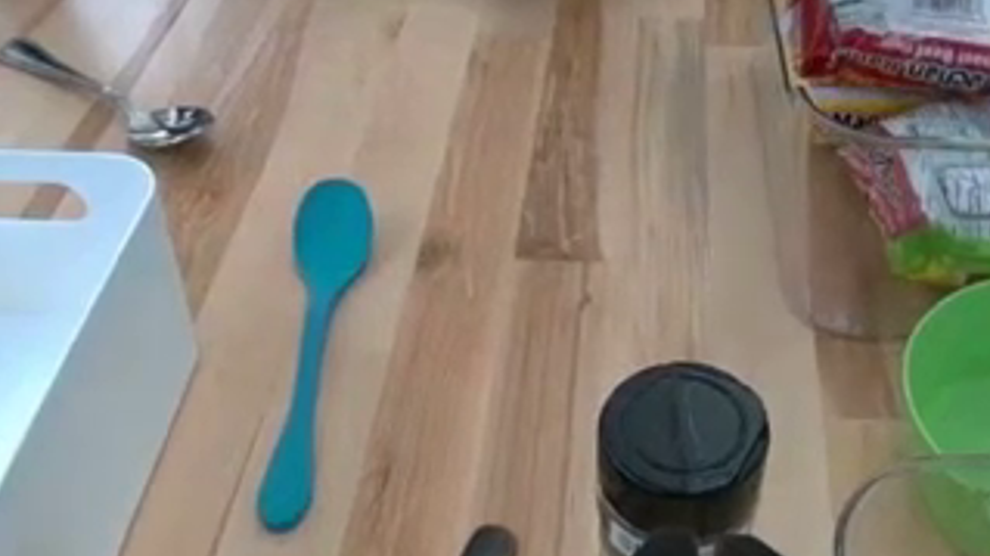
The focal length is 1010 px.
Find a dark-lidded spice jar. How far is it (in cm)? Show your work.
Position in the image: (681, 445)
Edges: (596, 472), (763, 460)
Span in pixels = sqrt((763 - 596)^2 + (472 - 460)^2) = 167 px
Actual span ≈ 4.3 cm
Distance = focal length * actual span / span in pixels = 1010 * 4.3 / 167 = 26.0 cm
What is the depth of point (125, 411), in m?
0.349
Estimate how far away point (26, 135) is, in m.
0.516
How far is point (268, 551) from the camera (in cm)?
35.7
